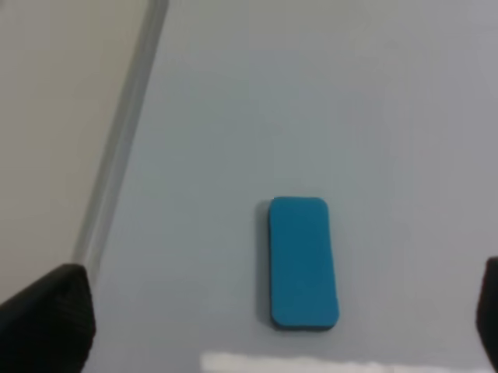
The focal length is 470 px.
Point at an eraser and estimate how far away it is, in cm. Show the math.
Position in the image: (303, 265)
Edges: (301, 198), (304, 330)
Size in the image = sqrt((304 - 301)**2 + (330 - 198)**2) = 132 px
Physical size ~ 10.2 cm
Depth = focal length * physical size / size in the image = 470 * 10.2 / 132 = 36.3 cm
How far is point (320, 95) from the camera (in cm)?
47.8
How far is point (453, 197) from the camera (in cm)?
41.8
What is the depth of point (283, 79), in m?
0.48
